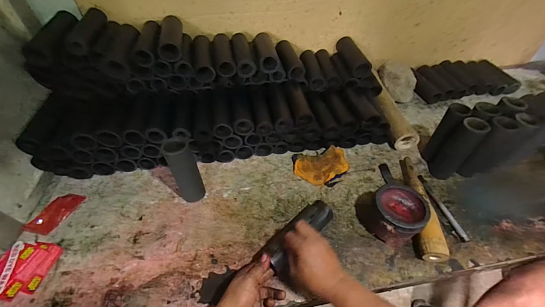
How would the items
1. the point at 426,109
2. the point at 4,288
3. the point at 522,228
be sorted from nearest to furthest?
1. the point at 4,288
2. the point at 522,228
3. the point at 426,109

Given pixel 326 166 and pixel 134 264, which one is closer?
pixel 134 264

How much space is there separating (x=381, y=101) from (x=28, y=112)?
3.361 feet

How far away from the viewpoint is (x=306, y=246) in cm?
41.6

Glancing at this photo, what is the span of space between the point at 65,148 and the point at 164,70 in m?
0.314

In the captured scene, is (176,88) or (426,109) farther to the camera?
(426,109)

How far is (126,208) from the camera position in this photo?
0.602 metres

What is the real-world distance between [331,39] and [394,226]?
26.66 inches

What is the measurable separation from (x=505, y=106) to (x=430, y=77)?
0.361 metres

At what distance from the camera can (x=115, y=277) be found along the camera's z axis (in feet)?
1.604

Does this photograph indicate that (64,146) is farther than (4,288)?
Yes

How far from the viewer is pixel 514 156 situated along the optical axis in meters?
0.683

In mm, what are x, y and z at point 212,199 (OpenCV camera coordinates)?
(-156, 119, 623)

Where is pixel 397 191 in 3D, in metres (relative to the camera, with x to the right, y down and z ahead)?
(0.280, 0.085, 0.539)

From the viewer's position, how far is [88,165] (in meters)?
0.637

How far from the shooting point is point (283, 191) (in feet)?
2.098

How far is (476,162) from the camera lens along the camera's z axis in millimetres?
650

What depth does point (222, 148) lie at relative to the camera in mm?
682

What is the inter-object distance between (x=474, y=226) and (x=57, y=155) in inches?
41.02

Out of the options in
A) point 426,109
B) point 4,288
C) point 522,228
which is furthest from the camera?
point 426,109

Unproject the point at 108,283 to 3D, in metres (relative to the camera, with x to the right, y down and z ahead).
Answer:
(-0.330, 0.261, 0.481)

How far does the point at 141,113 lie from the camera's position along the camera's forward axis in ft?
2.056

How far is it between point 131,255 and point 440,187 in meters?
0.790
